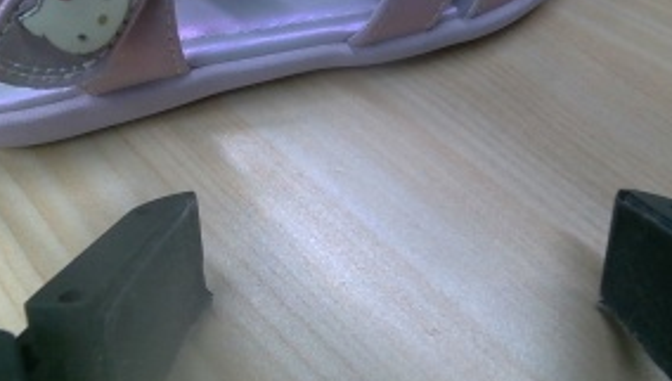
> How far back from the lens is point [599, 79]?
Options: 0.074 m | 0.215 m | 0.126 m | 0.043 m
0.126 m
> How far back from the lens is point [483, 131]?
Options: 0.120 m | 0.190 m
0.120 m
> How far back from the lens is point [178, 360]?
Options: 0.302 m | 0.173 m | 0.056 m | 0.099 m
0.099 m
